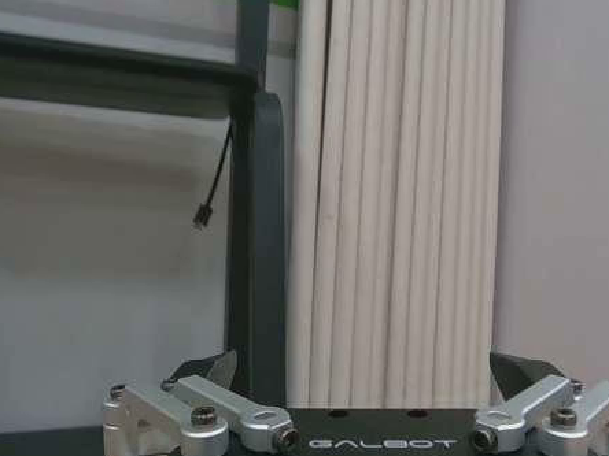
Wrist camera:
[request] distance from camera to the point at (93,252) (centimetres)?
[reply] 84.9 centimetres
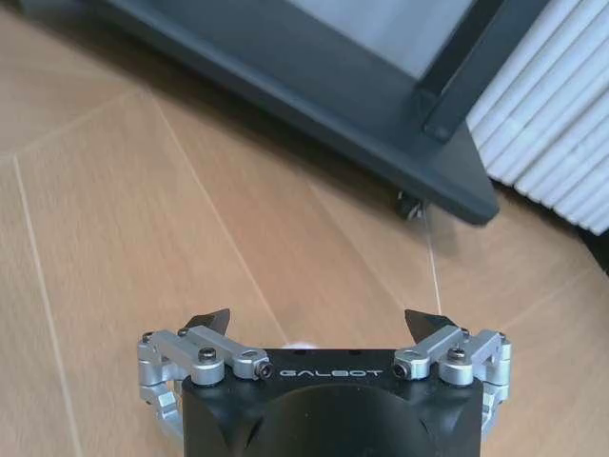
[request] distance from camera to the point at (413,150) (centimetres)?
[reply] 42.0 centimetres
